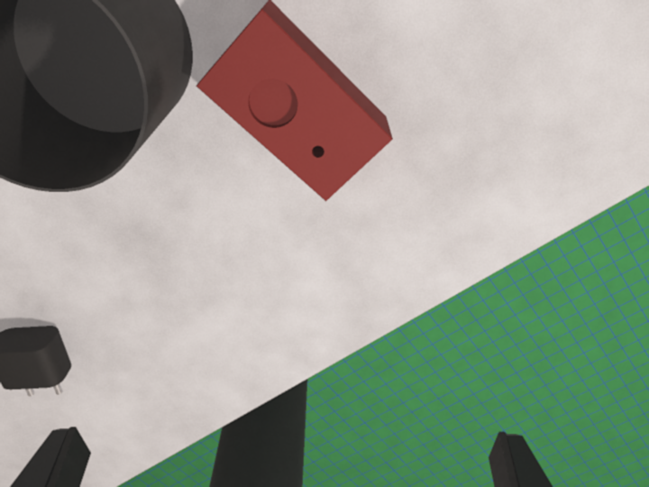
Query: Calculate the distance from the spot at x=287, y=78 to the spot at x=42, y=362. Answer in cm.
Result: 23.2
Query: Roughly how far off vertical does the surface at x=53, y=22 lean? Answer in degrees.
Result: 90
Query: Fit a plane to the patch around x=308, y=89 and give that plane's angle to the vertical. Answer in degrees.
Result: 90
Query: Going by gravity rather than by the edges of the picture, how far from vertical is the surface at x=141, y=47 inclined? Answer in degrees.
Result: 0
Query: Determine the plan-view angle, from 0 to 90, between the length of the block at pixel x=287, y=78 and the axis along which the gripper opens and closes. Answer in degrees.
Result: 44
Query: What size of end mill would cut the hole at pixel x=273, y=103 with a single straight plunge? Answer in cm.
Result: 2.2
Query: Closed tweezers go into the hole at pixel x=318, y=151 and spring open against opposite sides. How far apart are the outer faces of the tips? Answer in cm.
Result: 0.6
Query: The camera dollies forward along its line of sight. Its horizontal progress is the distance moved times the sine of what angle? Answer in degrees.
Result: 29
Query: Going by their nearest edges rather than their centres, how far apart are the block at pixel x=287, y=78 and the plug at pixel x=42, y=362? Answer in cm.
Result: 19.2
